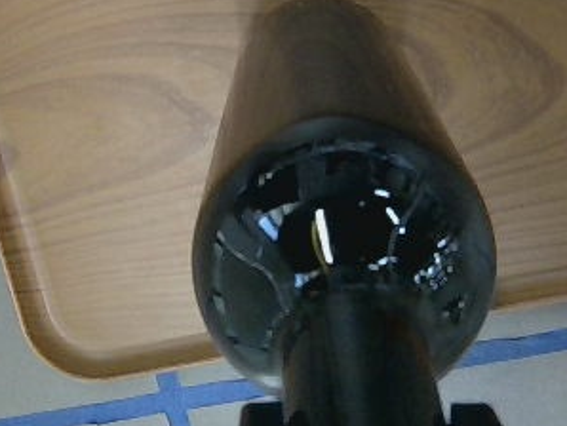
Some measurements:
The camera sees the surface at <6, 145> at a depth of 38.2 cm.
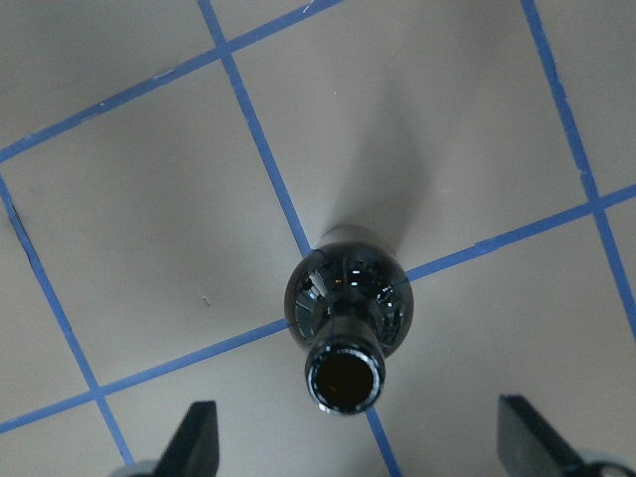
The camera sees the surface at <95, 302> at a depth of 42.7 cm.
